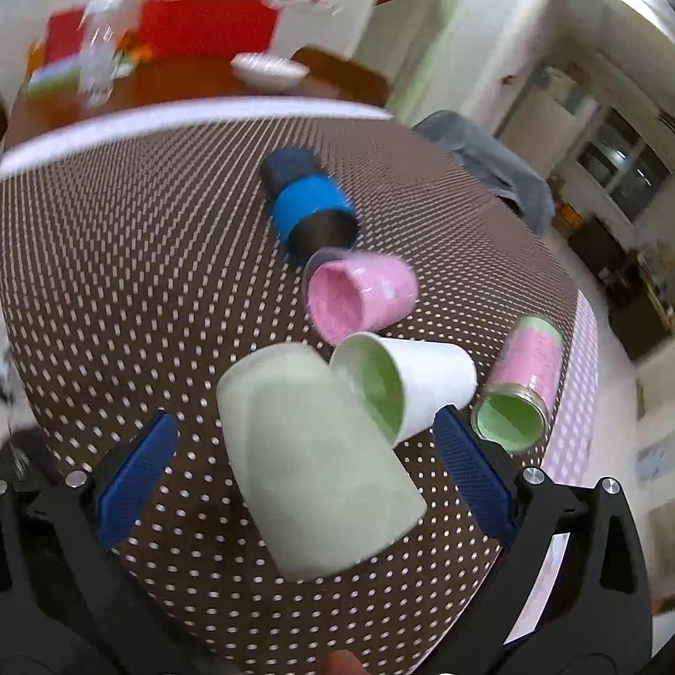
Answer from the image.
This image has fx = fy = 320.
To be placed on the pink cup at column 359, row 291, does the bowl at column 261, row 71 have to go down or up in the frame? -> Down
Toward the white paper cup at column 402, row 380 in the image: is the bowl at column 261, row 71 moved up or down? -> Down
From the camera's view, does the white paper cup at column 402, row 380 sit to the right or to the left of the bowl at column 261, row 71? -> Right
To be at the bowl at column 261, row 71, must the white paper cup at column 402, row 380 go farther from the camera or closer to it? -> Farther
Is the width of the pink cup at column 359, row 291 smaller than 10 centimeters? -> Yes
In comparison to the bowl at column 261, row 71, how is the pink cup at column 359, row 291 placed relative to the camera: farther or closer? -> Closer
